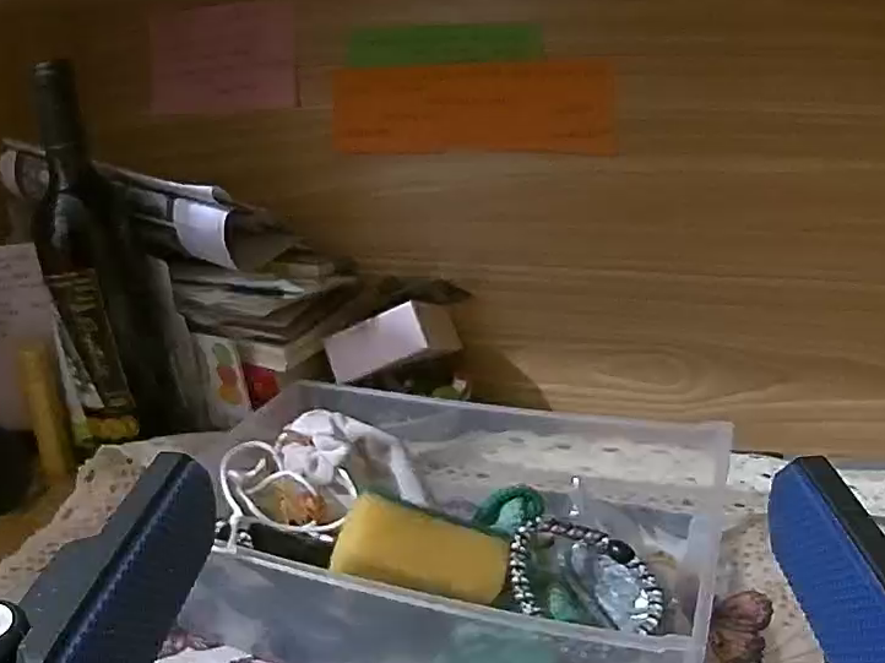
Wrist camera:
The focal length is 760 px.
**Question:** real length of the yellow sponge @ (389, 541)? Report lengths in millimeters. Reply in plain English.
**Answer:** The longest side of the yellow sponge @ (389, 541) is approximately 67 millimeters.

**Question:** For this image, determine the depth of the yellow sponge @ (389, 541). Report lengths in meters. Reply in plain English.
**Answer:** From where the picture was taken, the yellow sponge @ (389, 541) is about 0.271 meters away.

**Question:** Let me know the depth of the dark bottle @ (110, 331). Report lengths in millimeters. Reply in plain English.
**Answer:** From where the picture was taken, the dark bottle @ (110, 331) is about 425 millimeters away.

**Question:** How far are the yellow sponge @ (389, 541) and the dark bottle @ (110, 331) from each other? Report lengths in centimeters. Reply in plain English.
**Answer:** The 3D distance between the yellow sponge @ (389, 541) and the dark bottle @ (110, 331) comes to 25.8 centimeters.

